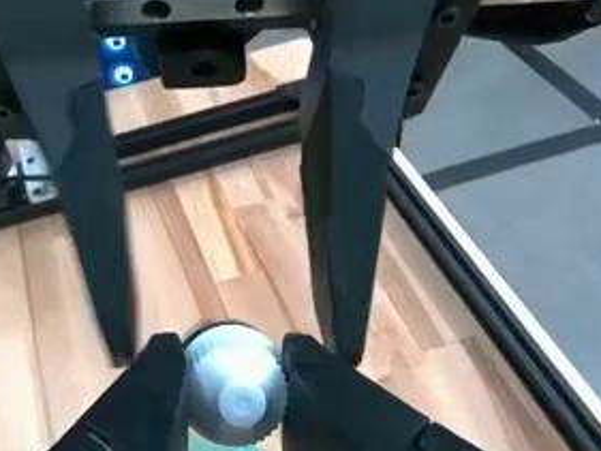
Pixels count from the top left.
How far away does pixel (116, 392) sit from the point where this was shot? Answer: 8.0 centimeters
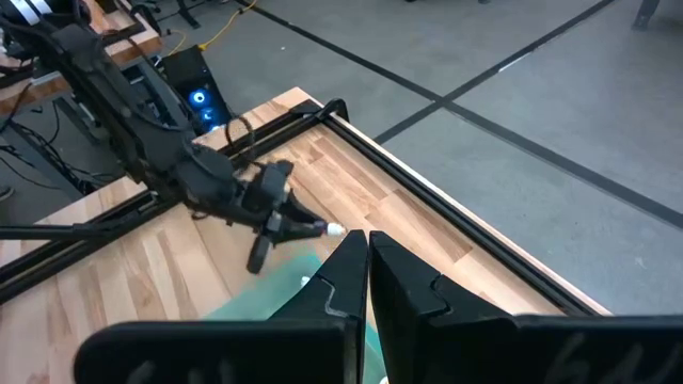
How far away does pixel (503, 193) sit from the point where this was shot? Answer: 163.2 centimeters
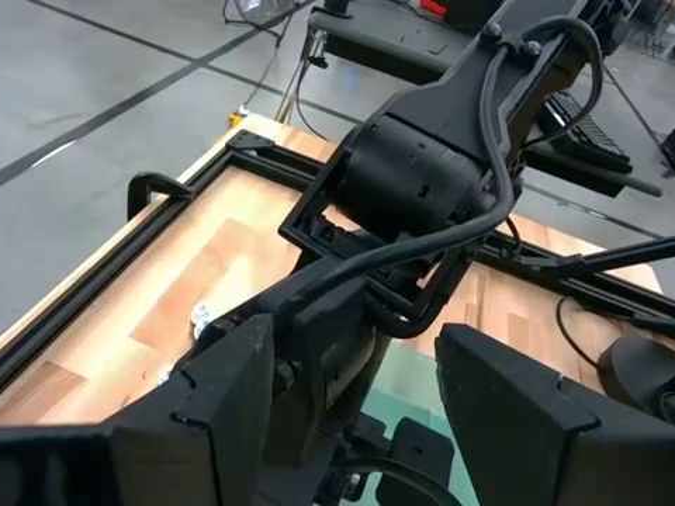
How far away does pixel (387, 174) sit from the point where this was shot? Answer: 21.0 centimeters
